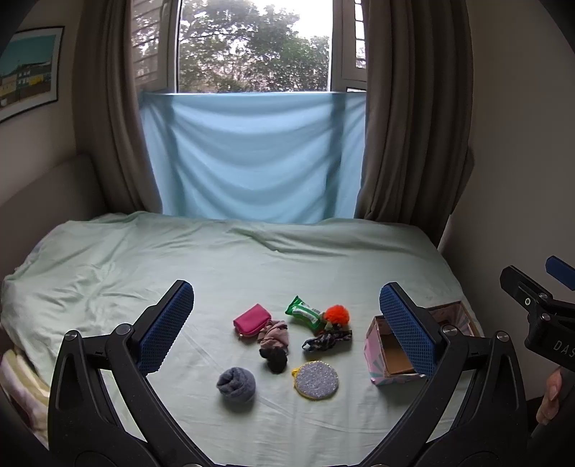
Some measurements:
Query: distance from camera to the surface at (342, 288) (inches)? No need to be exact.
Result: 28
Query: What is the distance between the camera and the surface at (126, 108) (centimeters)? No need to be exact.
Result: 80
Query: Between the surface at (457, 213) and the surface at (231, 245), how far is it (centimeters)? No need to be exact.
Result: 110
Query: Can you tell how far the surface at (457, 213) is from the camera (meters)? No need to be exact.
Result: 0.87
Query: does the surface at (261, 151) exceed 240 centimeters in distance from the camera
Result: nope
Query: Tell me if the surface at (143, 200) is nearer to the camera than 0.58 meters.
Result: nope
